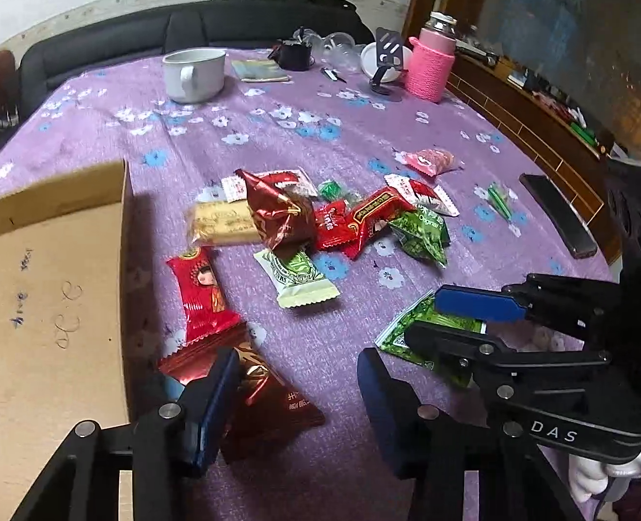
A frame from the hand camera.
Question: Depth to the point at (312, 436), please. Roughly is fine.
Answer: 5 inches.

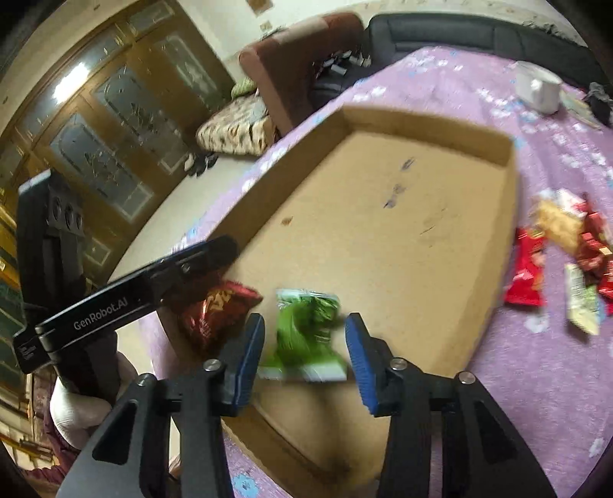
Question: Depth to the point at (488, 187), please. Roughly is fine.
Answer: 6 inches.

